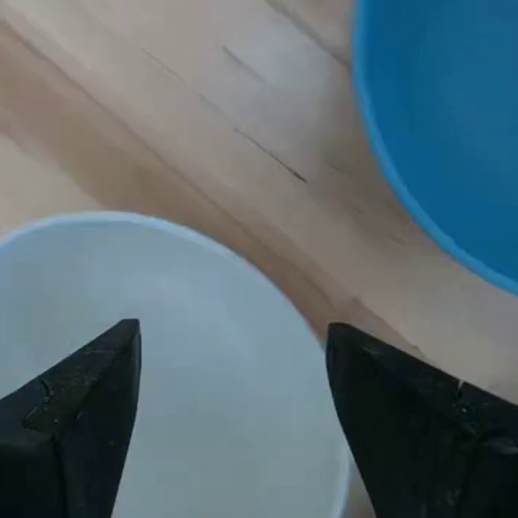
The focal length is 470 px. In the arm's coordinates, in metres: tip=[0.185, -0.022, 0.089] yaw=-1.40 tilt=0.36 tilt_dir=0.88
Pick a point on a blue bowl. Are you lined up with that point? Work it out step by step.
Blue bowl: pixel (502, 82)
Where the gripper would land: (270, 290)
Offset right in the picture ≈ 0.082 m
Offset up in the picture ≈ 0.078 m
Picture right, in the arm's axes = (cos(yaw), sin(yaw)) = (cos(-1.40), sin(-1.40)) = (0.170, -0.985)
Picture up, in the arm's axes = (-sin(yaw), cos(yaw)) = (0.985, 0.170)
Move = offset right × picture right + offset up × picture up = 0.082 × (0.170, -0.985) + 0.078 × (0.985, 0.170) = (0.091, -0.068) m
New position = tip + move = (0.185, -0.022) + (0.091, -0.068) = (0.276, -0.090) m
Distance to move = √(0.091² + (-0.068)²) = 0.114 m
Lined up (within 0.02 m)? 0.114 ≥ 0.02, so no
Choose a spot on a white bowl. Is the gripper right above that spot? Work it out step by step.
White bowl: pixel (237, 455)
Where the gripper would land: (270, 290)
Offset right in the picture ≈ -0.012 m
Offset up in the picture ≈ -0.070 m
Picture right, in the arm's axes = (cos(yaw), sin(yaw)) = (cos(-1.40), sin(-1.40)) = (0.170, -0.985)
Picture up, in the arm's axes = (-sin(yaw), cos(yaw)) = (0.985, 0.170)
Move = offset right × picture right + offset up × picture up = -0.012 × (0.170, -0.985) + (-0.070) × (0.985, 0.170) = (-0.071, 0.000) m
New position = tip + move = (0.185, -0.022) + (-0.071, 0.000) = (0.114, -0.022) m
Distance to move = √((-0.071)² + 0.000²) = 0.071 m
Lined up (within 0.02 m)? 0.071 ≥ 0.02, so no
